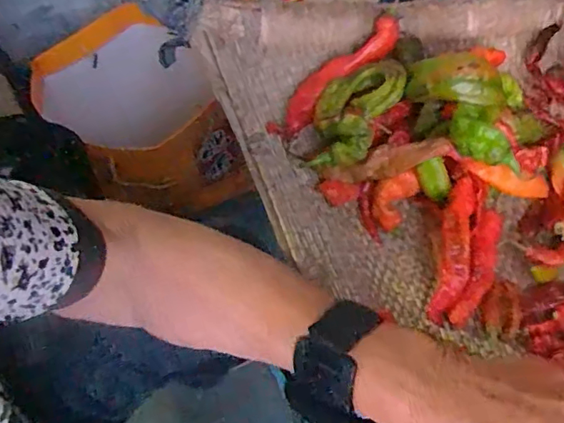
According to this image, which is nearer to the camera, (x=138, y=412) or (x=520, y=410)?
(x=520, y=410)

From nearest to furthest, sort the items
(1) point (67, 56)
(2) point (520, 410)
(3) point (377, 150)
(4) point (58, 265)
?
(2) point (520, 410) → (4) point (58, 265) → (3) point (377, 150) → (1) point (67, 56)

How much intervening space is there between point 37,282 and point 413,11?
1.382ft

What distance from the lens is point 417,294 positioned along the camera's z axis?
44.8cm

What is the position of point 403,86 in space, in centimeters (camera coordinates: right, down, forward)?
(10.3, -10.6, 44.8)

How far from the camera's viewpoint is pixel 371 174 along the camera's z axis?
0.460 metres

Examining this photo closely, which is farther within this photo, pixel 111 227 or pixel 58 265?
pixel 111 227

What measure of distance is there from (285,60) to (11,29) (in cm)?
50.9

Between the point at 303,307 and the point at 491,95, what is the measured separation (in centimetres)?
23.6

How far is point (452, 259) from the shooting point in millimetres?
426

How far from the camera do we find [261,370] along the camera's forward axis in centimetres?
77.9

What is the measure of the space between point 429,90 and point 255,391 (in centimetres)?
52.8

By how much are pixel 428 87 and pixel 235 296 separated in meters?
0.235

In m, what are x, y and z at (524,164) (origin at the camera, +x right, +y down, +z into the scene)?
(0.212, -0.041, 0.462)

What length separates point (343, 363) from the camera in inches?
10.56

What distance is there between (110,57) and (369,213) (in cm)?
48.0

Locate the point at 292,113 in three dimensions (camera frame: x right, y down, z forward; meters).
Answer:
(0.010, -0.091, 0.495)

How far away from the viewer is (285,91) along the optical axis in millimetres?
513

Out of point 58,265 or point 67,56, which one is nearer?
point 58,265

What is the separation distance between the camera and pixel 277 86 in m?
0.514

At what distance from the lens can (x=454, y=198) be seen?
1.465ft

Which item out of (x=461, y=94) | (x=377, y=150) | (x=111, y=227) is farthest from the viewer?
(x=377, y=150)

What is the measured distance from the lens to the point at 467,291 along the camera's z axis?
427mm
